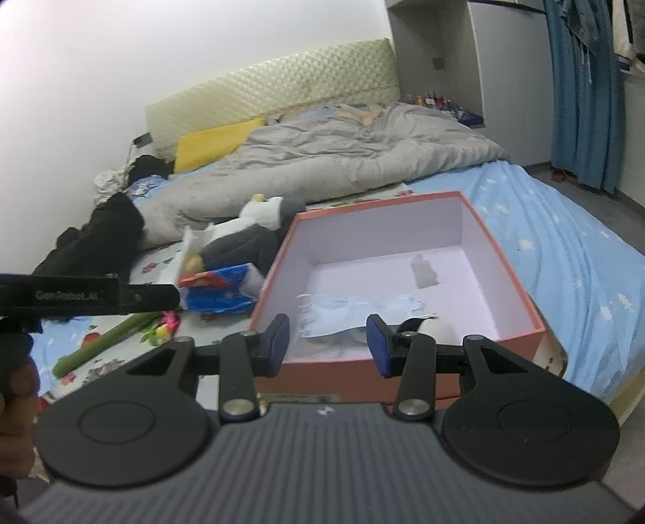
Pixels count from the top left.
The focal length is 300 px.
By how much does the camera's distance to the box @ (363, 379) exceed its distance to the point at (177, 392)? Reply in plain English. The distance from the camera to the box @ (363, 379) exceeds that to the point at (177, 392) by 7.9 inches.
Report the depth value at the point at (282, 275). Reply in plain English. The camera depth at the point at (282, 275) is 17.2 inches.
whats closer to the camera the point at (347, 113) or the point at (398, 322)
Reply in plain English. Looking at the point at (347, 113) and the point at (398, 322), what sits nearer the lens is the point at (398, 322).
